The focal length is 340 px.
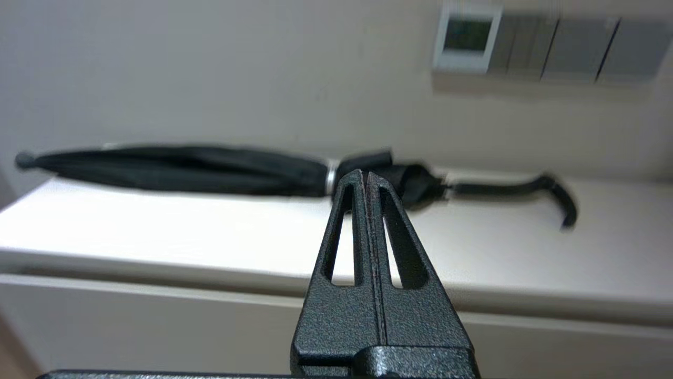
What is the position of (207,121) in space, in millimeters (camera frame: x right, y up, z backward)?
(-232, 132, -612)

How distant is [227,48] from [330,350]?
570 millimetres

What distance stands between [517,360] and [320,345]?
1.536ft

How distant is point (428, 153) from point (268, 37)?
13.15 inches

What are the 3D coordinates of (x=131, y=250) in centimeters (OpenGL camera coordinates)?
(-25.2, -6.8, -41.6)

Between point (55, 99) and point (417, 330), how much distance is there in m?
0.773

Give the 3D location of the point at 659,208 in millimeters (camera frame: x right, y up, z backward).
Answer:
(494, -20, -517)

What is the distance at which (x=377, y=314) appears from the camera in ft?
0.257

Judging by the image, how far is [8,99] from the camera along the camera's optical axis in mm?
612

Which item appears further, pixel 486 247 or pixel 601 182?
pixel 601 182

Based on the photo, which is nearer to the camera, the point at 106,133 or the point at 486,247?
the point at 486,247

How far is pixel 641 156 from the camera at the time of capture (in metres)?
0.585

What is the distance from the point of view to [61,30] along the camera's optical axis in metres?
0.545

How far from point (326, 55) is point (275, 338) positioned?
426 mm

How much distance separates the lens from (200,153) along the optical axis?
0.486 meters

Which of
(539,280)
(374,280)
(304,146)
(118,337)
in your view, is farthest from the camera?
(304,146)

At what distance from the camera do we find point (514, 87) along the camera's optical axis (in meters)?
0.546

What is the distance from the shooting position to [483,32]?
496 mm

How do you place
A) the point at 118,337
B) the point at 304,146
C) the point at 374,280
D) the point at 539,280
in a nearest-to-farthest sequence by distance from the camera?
the point at 374,280 < the point at 539,280 < the point at 118,337 < the point at 304,146

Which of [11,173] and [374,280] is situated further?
[11,173]

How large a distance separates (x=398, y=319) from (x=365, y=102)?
0.535m

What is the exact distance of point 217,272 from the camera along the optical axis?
0.400 metres

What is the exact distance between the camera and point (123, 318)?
454 mm
